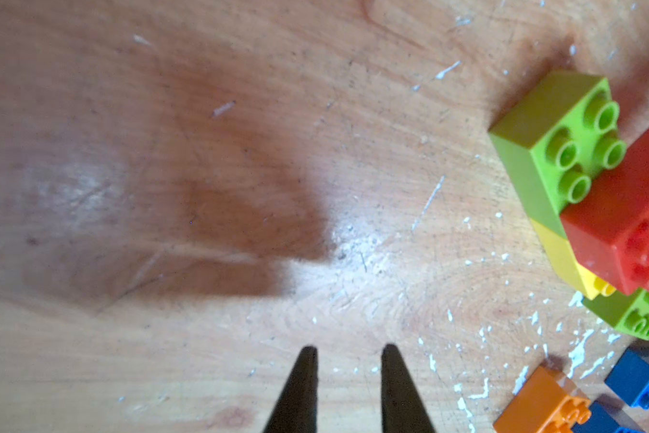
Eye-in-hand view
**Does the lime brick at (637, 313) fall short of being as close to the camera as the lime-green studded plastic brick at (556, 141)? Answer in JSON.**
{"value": "yes"}

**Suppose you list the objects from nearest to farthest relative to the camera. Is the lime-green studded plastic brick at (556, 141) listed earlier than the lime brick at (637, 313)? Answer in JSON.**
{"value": "yes"}

